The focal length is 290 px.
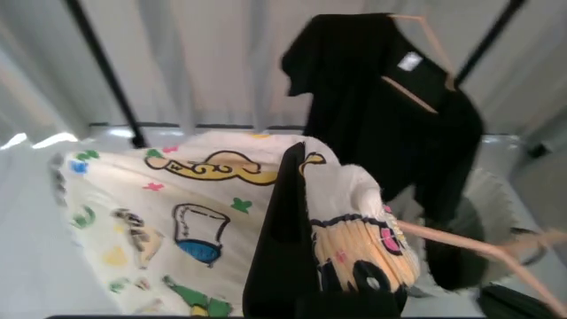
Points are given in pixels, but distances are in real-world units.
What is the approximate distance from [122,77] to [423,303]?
5.525 ft

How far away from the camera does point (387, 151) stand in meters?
0.68

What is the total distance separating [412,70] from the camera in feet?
1.73

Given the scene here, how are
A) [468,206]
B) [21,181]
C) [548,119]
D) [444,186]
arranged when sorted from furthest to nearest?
[548,119] > [21,181] > [468,206] > [444,186]

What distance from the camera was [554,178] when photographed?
1.41 m

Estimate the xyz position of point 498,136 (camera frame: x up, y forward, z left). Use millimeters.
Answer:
(167, 1808, -1385)

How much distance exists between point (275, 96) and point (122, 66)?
732 mm

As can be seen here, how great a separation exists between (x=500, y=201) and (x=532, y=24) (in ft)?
2.62

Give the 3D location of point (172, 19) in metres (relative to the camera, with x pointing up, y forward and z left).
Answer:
(0.581, 1.156, 0.447)

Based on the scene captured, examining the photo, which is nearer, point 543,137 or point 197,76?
point 197,76

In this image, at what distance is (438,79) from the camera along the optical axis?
0.51 meters

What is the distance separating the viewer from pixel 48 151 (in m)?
1.45

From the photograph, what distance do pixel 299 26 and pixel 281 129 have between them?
58.1 cm

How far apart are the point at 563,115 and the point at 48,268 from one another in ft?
8.57

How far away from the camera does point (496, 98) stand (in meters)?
1.49

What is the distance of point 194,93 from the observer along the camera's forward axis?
1.48m

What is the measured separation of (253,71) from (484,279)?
3.968 feet

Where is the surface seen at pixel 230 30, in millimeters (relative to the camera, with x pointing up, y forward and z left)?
(560, 1211, 217)

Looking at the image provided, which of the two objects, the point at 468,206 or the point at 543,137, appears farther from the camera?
the point at 543,137

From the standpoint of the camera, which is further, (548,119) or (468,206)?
(548,119)

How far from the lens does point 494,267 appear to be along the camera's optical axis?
0.92m

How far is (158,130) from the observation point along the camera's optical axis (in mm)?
1588

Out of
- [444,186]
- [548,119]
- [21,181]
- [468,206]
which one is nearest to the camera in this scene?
[444,186]
